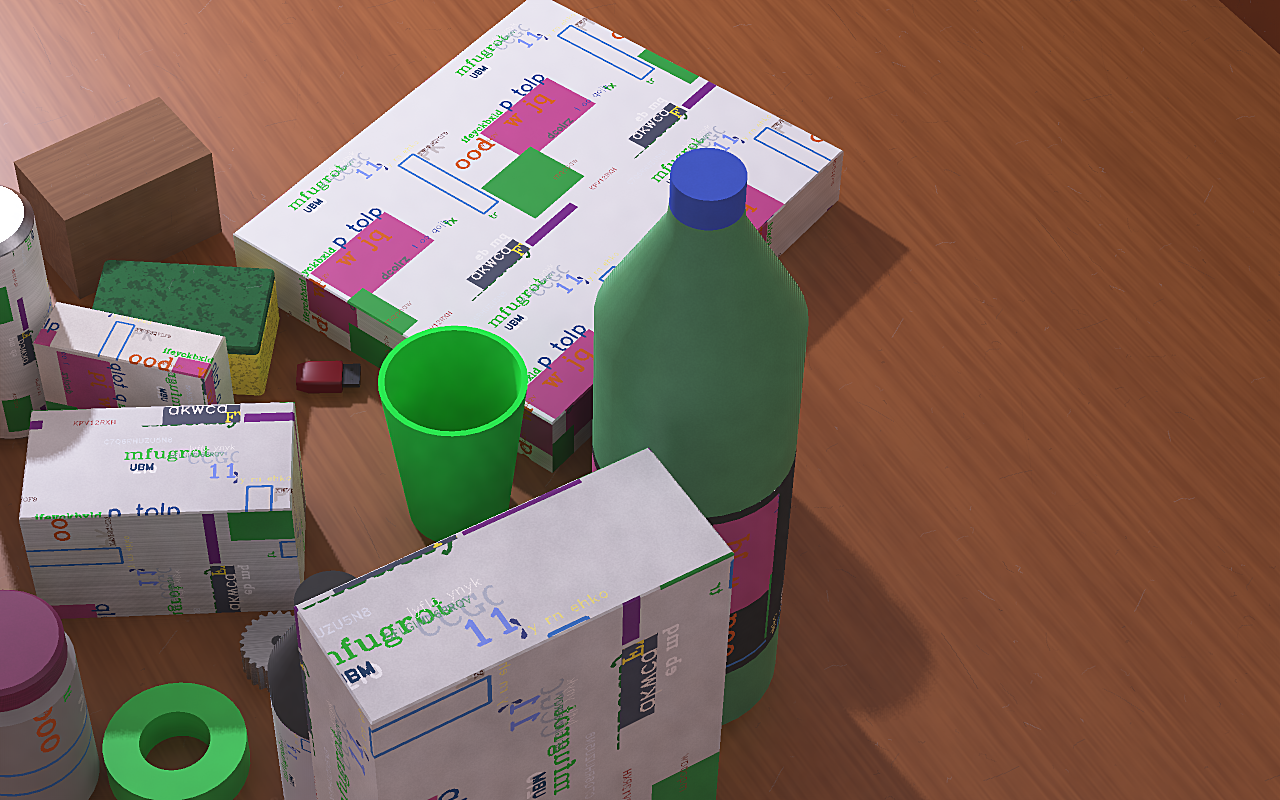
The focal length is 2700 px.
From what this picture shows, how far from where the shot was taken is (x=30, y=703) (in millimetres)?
1141

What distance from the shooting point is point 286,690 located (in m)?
1.124

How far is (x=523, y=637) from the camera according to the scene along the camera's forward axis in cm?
102.0

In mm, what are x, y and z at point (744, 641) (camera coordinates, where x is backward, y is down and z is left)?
(-1211, 108, -47)

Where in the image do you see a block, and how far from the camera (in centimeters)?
[120,194], 139.6 centimeters

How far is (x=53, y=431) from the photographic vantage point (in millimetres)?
1263

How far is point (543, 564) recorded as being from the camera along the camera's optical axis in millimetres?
1044

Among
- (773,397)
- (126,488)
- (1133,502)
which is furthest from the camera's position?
(1133,502)

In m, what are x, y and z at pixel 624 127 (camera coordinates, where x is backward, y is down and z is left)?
(-1.468, -0.148, 0.008)

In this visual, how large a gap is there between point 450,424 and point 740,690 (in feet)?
0.672

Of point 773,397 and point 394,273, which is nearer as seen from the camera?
point 773,397

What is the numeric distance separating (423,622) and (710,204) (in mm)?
194

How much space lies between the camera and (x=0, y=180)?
1.485 m

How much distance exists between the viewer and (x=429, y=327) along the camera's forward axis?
1.365 meters

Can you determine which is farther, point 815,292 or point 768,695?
point 815,292

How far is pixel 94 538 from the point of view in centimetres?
124.1

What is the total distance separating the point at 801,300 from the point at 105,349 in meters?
0.377

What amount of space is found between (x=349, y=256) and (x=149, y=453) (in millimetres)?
190
